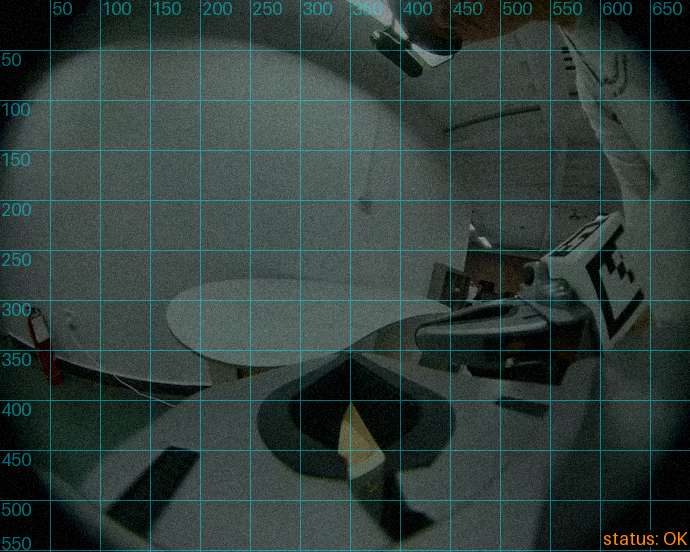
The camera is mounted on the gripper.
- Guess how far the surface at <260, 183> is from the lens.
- about 25.5 inches
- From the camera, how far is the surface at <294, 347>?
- about 10.2 inches
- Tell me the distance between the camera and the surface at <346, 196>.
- about 35.1 inches
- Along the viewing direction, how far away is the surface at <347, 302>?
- about 23.8 inches
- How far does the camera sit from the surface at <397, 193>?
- about 42.8 inches
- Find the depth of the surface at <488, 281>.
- about 180.6 inches
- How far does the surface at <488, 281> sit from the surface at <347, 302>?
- about 249.1 inches
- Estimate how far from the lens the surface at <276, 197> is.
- about 27.6 inches
